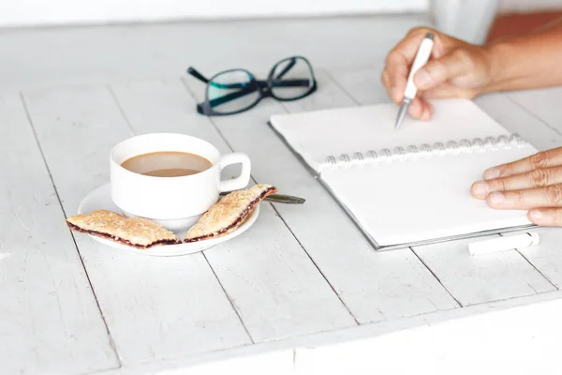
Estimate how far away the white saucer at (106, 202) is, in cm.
99.2
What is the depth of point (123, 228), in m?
0.966
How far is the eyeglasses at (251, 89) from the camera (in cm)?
130.4
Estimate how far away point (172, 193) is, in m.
0.990
